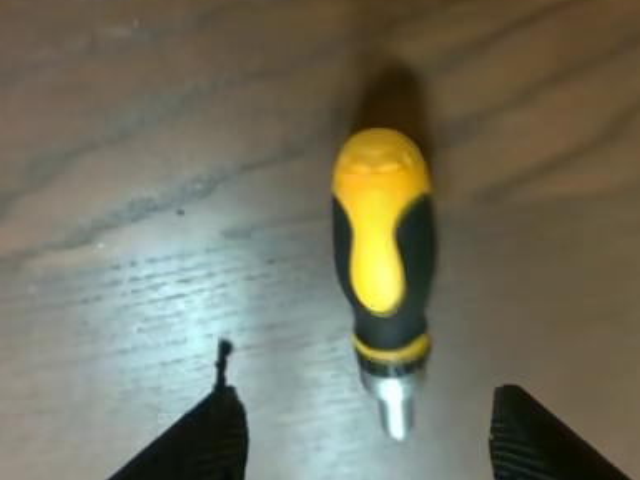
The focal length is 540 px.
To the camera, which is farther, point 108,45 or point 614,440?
point 614,440

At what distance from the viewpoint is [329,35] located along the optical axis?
0.146 m

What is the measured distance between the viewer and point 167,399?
201mm

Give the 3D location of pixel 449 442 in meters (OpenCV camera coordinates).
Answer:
(0.051, 0.079, 0.208)

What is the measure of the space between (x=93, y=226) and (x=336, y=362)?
0.300 ft

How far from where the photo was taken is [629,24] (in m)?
0.141

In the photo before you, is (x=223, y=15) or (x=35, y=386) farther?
(x=35, y=386)

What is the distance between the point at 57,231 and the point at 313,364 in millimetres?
93

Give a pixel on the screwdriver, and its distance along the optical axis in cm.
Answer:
(384, 268), 14.1 cm

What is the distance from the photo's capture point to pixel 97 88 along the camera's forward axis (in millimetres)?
154

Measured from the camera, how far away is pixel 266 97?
15.3 centimetres

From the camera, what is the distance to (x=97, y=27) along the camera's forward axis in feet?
0.482

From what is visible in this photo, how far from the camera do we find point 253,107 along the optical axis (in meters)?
0.155

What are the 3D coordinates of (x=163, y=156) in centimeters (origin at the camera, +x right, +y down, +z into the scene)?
(-4.5, -2.4, 16.1)

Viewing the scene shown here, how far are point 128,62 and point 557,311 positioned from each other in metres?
0.156

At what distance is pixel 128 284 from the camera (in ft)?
0.591

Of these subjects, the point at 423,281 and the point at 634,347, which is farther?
the point at 634,347

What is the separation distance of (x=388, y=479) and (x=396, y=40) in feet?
0.549
